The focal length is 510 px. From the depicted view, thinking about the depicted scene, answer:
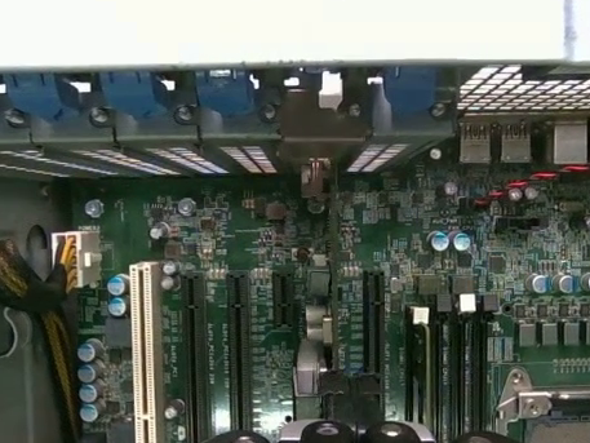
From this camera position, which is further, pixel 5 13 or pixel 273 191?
pixel 273 191

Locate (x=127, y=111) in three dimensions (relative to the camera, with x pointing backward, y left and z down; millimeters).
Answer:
(-117, 38, -25)

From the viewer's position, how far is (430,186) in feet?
0.754

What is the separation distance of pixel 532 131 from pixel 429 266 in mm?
74

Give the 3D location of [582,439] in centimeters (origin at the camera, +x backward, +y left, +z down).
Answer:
(-22.6, -13.4, 10.2)

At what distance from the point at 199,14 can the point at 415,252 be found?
0.559 feet

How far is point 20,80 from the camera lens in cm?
11.0

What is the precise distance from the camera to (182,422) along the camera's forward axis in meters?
0.231

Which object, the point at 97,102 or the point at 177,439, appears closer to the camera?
the point at 97,102

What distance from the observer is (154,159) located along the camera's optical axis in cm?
16.3

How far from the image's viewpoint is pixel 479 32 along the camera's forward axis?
8.1cm

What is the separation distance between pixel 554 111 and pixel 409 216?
0.241ft

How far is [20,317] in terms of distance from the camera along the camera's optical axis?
0.197m

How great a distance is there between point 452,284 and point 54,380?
0.593 feet

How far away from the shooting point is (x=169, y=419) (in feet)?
0.748

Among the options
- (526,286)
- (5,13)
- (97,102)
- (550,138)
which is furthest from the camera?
(526,286)

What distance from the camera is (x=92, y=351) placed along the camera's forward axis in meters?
0.229

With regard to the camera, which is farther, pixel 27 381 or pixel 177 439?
pixel 177 439

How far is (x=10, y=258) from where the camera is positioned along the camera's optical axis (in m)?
0.170

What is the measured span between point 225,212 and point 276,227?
0.96 inches

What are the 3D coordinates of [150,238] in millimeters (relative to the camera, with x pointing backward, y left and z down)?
(-234, 65, 8)

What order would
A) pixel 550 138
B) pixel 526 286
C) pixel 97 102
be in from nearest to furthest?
pixel 97 102 → pixel 550 138 → pixel 526 286

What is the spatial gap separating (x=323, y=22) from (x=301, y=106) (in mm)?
44
